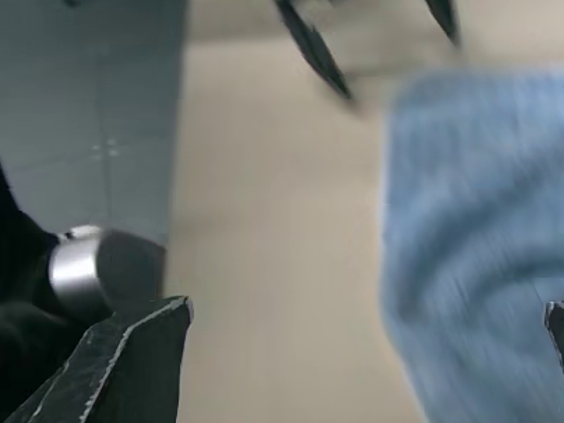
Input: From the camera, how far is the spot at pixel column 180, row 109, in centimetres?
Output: 37.1 cm.
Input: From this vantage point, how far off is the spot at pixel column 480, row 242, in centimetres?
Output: 26.1 cm.
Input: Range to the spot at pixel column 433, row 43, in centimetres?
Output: 36.7 cm.
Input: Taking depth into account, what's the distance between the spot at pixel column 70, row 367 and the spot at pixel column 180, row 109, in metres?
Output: 0.316 m.
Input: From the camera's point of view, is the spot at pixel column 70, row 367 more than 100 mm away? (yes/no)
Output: No.
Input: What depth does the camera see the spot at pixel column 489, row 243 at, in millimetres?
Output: 260 mm.
